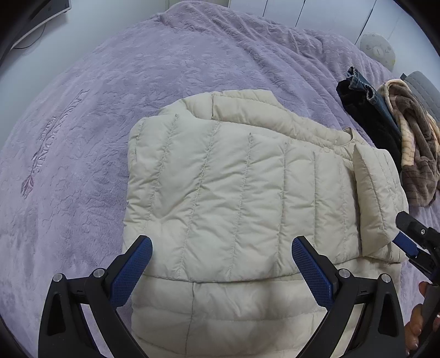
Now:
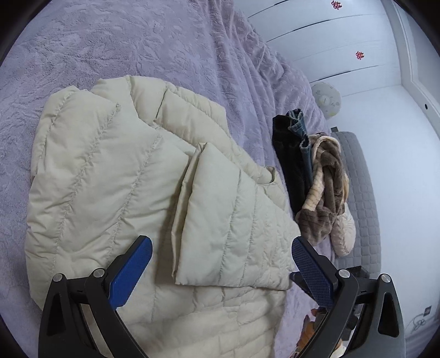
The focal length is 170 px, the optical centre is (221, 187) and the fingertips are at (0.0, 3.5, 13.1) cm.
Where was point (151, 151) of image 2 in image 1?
[213, 134]
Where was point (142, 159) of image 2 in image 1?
[206, 140]
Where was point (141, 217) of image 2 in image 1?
[215, 181]
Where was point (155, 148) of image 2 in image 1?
[216, 131]
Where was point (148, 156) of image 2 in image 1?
[211, 138]
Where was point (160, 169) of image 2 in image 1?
[223, 143]
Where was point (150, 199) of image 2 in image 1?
[220, 166]
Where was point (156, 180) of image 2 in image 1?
[222, 151]
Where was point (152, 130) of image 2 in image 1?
[209, 121]
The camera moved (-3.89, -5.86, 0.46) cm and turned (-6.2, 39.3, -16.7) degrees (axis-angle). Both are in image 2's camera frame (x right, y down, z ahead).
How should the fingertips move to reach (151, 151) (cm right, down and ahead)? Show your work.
Same point in image 1: (213, 134)
Lens distortion: small
Corrected for the turn = (213, 134) rotated by (6.2, -39.3, 16.7) degrees = (95, 72)
Disparity in y = 72 − 151 = -79 px
Pixels from centre = 72 − 187 = -115 px
Depth = (focal length × move down − pixels from centre × move ahead) ÷ disparity = (170 × (-5.86) − (-115) × 0.46) ÷ (-79) = (-996.2 − (-52.9)) ÷ (-79) = -943.3 ÷ (-79) = 11.9 cm
Right of the camera ≈ -5.3 cm
Down from the camera ≈ -2.8 cm
From the fingertips = (right, down, depth) − fingertips = (-5.3, -2.8, 11.9) − (0.0, 3.5, 13.1) = (-5.3, -6.3, -1.2) cm
Would closing now pinch that exact spot? no
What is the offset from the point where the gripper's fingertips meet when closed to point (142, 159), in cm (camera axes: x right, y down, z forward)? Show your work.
Same point in image 1: (206, 140)
Lens distortion: small
Corrected for the turn = (206, 140) rotated by (6.2, -39.3, 16.7) degrees = (80, 73)
Disparity in y = 73 − 159 = -86 px
Pixels from centre = 73 − 187 = -114 px
Depth = (focal length × move down − pixels from centre × move ahead) ÷ disparity = (170 × (-5.86) − (-114) × 0.46) ÷ (-86) = (-996.2 − (-52.44)) ÷ (-86) = -943.76 ÷ (-86) = 11.0 cm
Right of the camera ≈ -5.6 cm
Down from the camera ≈ -2.0 cm
From the fingertips = (right, down, depth) − fingertips = (-5.6, -2.0, 11.0) − (0.0, 3.5, 13.1) = (-5.6, -5.5, -2.1) cm
Would closing now pinch that exact spot? no
